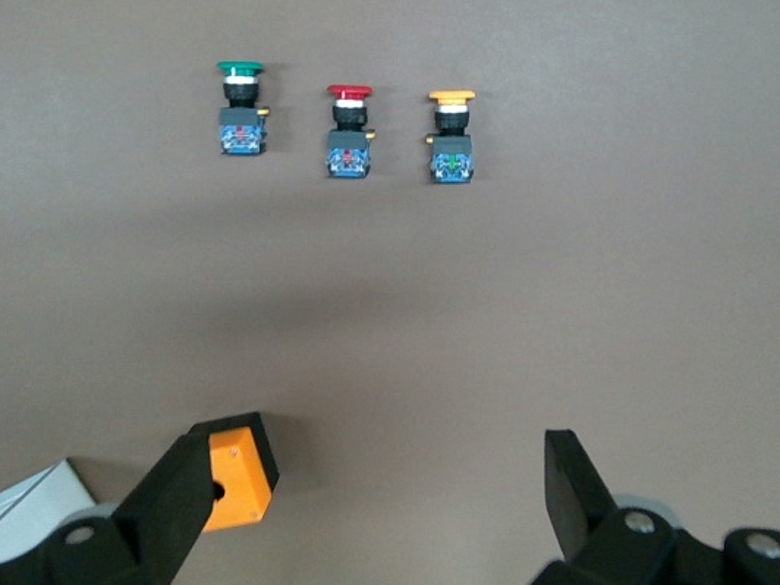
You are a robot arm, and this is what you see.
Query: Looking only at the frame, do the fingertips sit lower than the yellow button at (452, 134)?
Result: yes
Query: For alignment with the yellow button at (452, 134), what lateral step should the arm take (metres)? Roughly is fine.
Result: 0.05 metres right
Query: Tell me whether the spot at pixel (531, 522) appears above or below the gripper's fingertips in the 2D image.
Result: below
